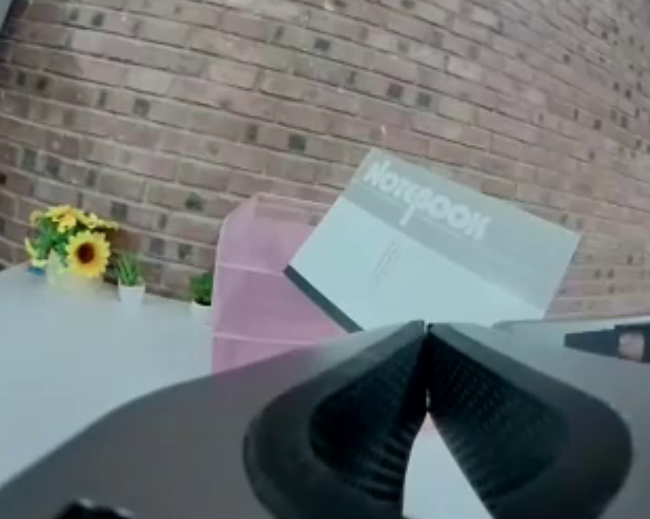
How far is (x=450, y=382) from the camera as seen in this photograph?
9.8cm

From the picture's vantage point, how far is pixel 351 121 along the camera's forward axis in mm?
674

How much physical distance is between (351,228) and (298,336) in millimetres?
181

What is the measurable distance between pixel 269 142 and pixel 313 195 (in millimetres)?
152

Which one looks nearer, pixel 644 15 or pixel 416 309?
pixel 416 309

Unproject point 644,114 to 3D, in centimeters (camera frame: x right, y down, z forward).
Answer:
(119.0, -48.6, 72.1)

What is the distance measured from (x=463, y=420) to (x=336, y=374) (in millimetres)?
48

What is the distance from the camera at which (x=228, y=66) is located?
622 mm

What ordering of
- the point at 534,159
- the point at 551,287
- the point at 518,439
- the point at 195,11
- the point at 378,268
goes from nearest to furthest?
the point at 518,439 → the point at 551,287 → the point at 378,268 → the point at 195,11 → the point at 534,159

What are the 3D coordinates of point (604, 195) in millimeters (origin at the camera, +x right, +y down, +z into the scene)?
(926, -168, 791)

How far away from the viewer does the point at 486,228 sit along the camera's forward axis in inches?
7.87

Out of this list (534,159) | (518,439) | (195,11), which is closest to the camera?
(518,439)

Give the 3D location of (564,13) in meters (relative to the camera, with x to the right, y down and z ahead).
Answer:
(0.721, -0.748, 0.602)

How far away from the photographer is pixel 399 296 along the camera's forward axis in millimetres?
215

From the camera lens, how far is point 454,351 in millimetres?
94

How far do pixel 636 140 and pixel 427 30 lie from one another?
0.923m

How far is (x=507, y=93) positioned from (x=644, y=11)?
93.7 centimetres

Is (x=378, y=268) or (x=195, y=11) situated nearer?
(x=378, y=268)

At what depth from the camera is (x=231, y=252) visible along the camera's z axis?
1.172 feet

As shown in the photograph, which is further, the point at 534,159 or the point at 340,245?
the point at 534,159

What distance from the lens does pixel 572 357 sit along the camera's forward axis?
0.072 meters

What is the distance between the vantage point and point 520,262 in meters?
0.184

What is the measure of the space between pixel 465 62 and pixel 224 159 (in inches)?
24.96
